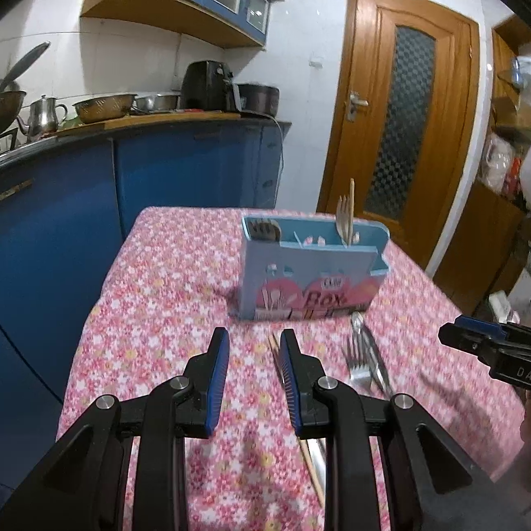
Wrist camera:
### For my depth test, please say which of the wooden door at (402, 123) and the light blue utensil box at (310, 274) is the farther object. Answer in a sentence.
Of the pair the wooden door at (402, 123) and the light blue utensil box at (310, 274), the one farther out is the wooden door.

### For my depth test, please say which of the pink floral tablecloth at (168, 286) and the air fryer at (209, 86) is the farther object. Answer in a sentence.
Of the pair the pink floral tablecloth at (168, 286) and the air fryer at (209, 86), the one farther out is the air fryer.

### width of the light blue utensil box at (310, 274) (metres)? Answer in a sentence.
Width-wise, the light blue utensil box at (310, 274) comes in at 0.130 metres.

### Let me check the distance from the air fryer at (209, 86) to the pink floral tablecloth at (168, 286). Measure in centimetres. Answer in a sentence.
Measured in 3D, the distance from the air fryer at (209, 86) to the pink floral tablecloth at (168, 286) is 103.1 centimetres.

